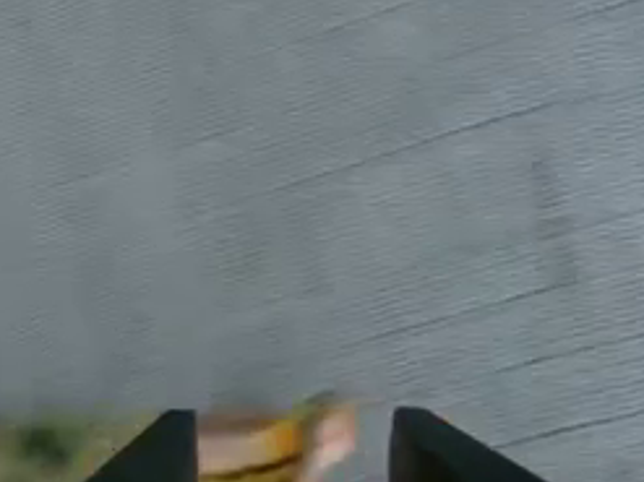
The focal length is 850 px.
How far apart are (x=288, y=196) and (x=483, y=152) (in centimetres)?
3.5

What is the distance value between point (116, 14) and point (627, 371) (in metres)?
0.112

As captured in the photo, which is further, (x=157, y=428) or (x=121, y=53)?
(x=121, y=53)

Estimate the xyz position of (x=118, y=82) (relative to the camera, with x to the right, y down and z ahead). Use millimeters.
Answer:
(-39, -30, 158)

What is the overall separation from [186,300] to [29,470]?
0.042m

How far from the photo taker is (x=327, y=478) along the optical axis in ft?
0.503

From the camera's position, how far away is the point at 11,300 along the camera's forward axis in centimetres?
15.8

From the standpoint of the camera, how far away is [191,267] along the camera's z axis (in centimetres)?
15.6

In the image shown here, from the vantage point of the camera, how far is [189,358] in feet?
0.511

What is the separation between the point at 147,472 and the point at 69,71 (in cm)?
10.1

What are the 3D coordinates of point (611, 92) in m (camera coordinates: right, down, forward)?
(0.048, -0.025, 0.153)

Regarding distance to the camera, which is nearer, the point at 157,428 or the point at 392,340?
the point at 157,428

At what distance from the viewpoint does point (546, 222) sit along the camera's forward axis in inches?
6.01

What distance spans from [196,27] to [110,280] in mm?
50

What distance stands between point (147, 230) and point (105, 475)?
0.082 meters

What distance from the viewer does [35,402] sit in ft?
0.517

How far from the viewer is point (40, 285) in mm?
158

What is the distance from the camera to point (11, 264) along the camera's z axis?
159mm

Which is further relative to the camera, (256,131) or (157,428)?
(256,131)

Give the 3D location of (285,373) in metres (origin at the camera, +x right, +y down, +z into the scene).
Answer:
(-0.007, 0.024, 0.155)

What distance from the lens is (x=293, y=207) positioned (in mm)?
155
